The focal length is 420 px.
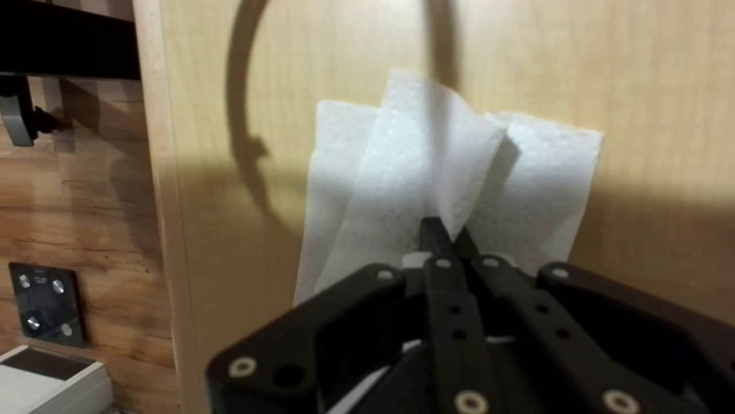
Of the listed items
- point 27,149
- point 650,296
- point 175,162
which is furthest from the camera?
point 27,149

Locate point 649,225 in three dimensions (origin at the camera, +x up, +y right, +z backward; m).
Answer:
(-0.006, 0.100, -0.150)

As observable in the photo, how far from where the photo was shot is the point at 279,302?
0.682 ft

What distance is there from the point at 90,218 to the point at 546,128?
4.630ft

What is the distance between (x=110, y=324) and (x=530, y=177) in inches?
59.12

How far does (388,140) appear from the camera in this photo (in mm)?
175

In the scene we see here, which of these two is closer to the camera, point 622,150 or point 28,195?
point 622,150

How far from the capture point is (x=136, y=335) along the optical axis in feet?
4.24

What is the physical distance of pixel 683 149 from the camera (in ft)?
0.46

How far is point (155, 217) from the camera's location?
1.17m

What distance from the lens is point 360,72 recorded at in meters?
0.17

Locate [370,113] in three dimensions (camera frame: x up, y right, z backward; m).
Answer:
(0.039, 0.000, -0.173)

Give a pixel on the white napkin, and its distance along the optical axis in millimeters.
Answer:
[367,190], 181 millimeters

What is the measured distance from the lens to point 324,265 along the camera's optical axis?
0.19 m

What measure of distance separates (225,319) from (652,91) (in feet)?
0.69

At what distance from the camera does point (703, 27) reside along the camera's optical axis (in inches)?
5.24

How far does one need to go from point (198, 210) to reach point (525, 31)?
16.7 centimetres

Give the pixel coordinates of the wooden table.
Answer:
(241,333)

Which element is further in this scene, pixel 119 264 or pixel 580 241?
pixel 119 264
